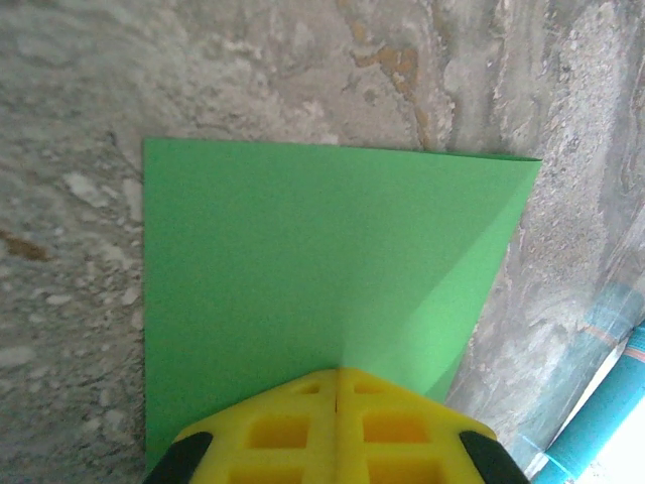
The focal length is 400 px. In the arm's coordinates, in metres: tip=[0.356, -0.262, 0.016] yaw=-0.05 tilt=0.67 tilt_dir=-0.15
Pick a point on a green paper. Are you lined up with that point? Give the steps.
Green paper: at (298, 259)
Going straight down, the gripper lands at: (330, 389)
Gap right in the picture ≈ -0.008 m
Gap up in the picture ≈ 0.041 m
Picture right, in the arm's axes = (cos(yaw), sin(yaw)) = (cos(-0.05), sin(-0.05)) = (0.999, -0.050)
Picture up, in the arm's axes = (-sin(yaw), cos(yaw)) = (0.050, 0.999)
Move = gap right × picture right + gap up × picture up = -0.008 × (0.999, -0.050) + 0.041 × (0.050, 0.999) = (-0.006, 0.041) m
Goal = tip + move = (0.356, -0.262) + (-0.006, 0.041) = (0.350, -0.221) m
Distance to move = √((-0.006)² + 0.041²) = 0.041 m
Lined up (within 0.02 m)? 0.041 ≥ 0.02, so no
